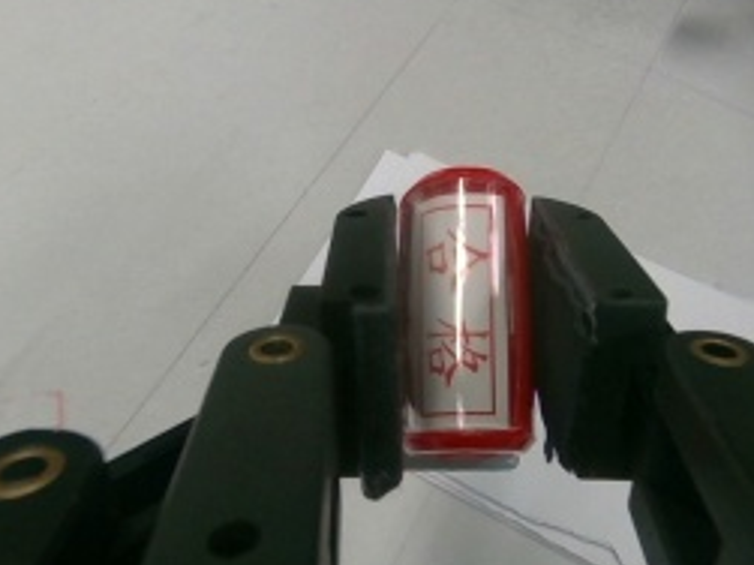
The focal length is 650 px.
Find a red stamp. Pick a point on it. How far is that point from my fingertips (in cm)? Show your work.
Where the fingertips would meet: pixel (446, 287), depth: about 10.8 cm
Red stamp: pixel (467, 317), depth: about 10.4 cm
Forward = object depth - fingertip depth = 10.4 - 10.8 = -0.4 cm
Right of the fingertips: about 0.3 cm
Down from the fingertips: about 0.5 cm
Straight-line distance = sqrt(forward^2 + right^2 + down^2) = sqrt((-0.4)^2 + 0.3^2 + 0.5^2) = 0.7 cm
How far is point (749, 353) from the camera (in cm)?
7.9
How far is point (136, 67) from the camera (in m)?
0.26
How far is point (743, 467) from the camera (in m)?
0.06
